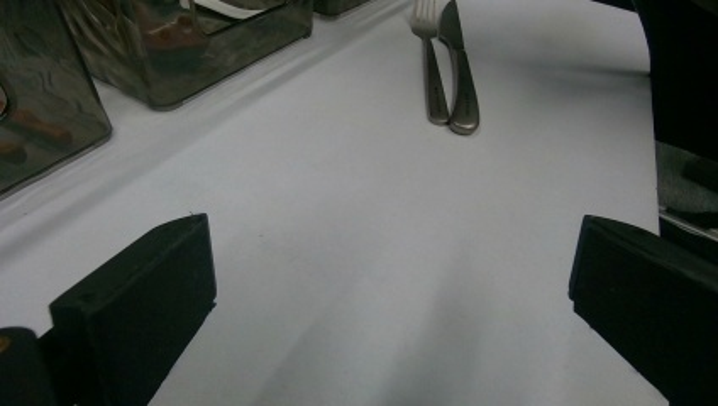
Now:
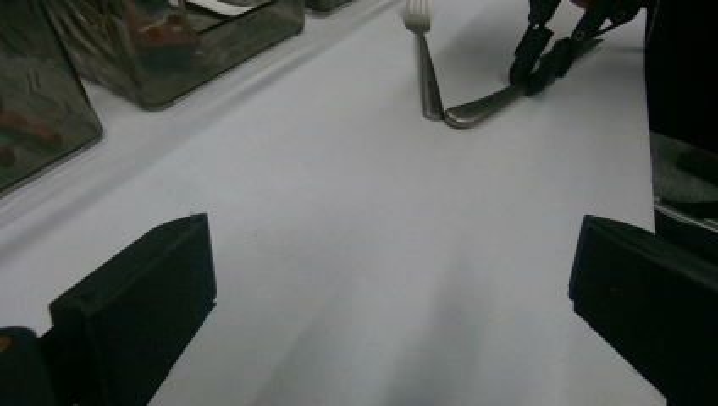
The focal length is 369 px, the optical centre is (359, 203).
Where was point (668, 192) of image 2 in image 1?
[673, 201]
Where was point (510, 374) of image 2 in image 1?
[511, 379]
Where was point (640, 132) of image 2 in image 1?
[645, 141]
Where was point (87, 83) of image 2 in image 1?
[98, 83]
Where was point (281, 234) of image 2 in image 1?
[286, 235]
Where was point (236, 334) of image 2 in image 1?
[239, 332]
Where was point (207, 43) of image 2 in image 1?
[216, 45]
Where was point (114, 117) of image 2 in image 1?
[123, 117]
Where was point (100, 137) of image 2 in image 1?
[110, 136]
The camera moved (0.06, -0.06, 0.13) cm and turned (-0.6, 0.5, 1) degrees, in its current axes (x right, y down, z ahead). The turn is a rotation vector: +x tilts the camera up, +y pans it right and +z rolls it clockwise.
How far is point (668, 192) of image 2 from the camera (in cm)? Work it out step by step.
Same point in image 1: (673, 201)
Lens distortion: small
Corrected for the turn = (673, 201) rotated by (0.6, -0.5, -1) degrees = (667, 192)
Disparity in x = 667 − 668 = -1 px, too small to triangulate
Depth ≈ 107.6 cm
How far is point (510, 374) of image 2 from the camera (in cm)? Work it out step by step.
Same point in image 1: (511, 379)
Lens distortion: small
Corrected for the turn = (511, 379) rotated by (0.6, -0.5, -1) degrees = (510, 371)
Disparity in y = 371 − 374 = -3 px, too small to triangulate
Depth ≈ 13.0 cm
